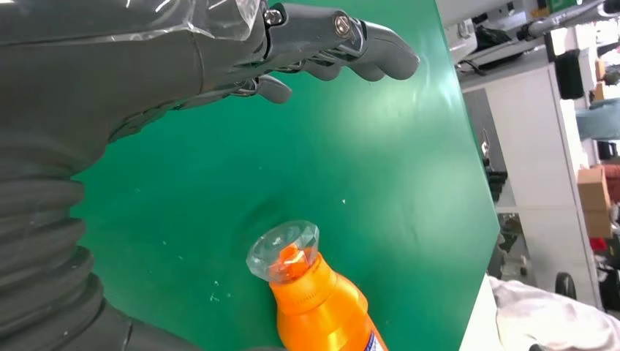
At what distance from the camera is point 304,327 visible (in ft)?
0.764

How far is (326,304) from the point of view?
234 millimetres

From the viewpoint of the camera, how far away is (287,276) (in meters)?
0.229

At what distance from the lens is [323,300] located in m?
0.234
